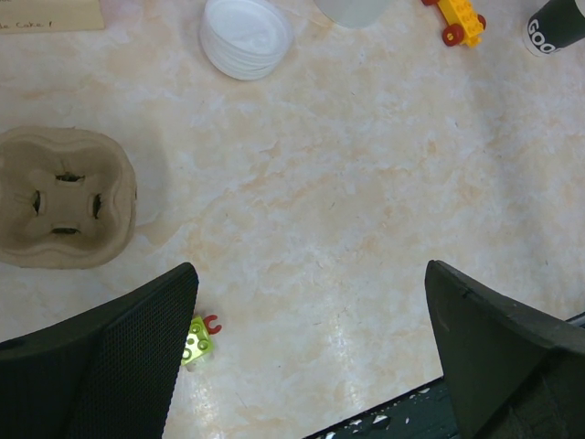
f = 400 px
[request] what depth is the point at column 352, row 46 at
[reply] It's 49.5cm away.
[request] camera to the point at column 35, row 316 distance pls
[reply] Roughly 35.4cm.
[request] How far from the camera would you say the point at column 490, row 124 is?
[reply] Roughly 54.6cm from the viewpoint.
